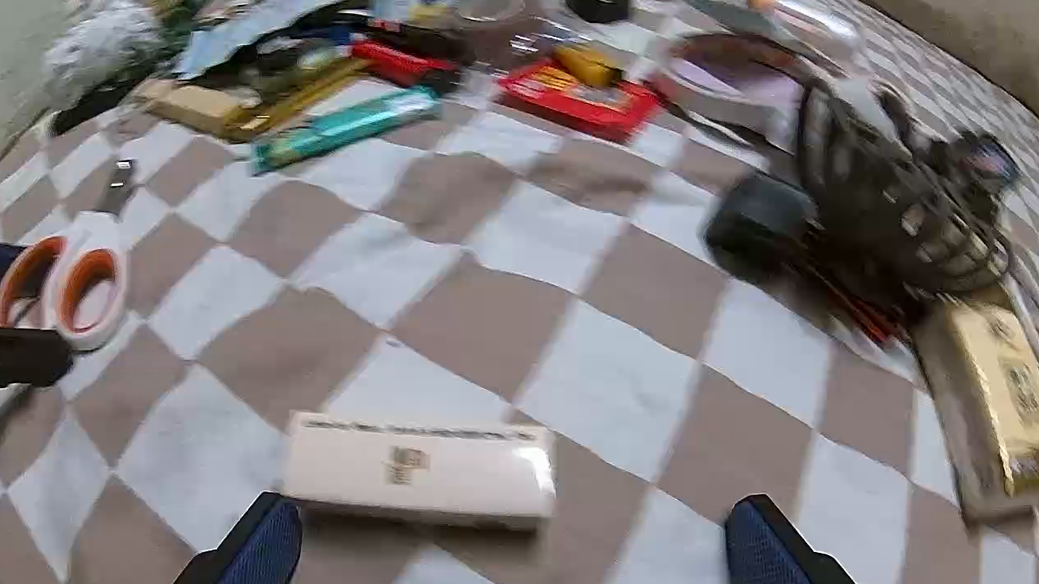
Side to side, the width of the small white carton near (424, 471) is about 19 millimetres.
